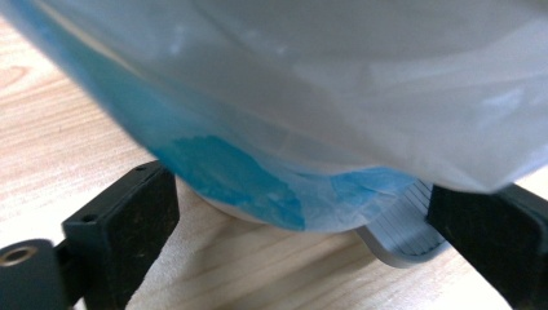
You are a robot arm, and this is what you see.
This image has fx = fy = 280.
Q: How far back is point (226, 234) relative to point (434, 251), as seen by the camera?
A. 1.3 cm B. 2.6 cm
A: B.
Q: how far away is point (241, 269) from the camera in this shot
A. 11.1 cm B. 6.5 cm C. 3.8 cm D. 18.9 cm
A: A.
Q: Check whether point (449, 217) lies at a greater depth than point (44, 57).
A. No B. Yes
A: A.
Q: Estimate the distance that separates point (241, 269) and point (45, 137).
A. 2.6 cm B. 10.9 cm C. 5.3 cm
A: B.
Q: How far into the scene is point (191, 220), counting from the camera?
A. 11.8 cm B. 18.1 cm
A: A.
Q: how far is it point (226, 234) to point (44, 57)
A. 21.0 cm B. 30.9 cm C. 9.7 cm D. 14.2 cm
A: D.
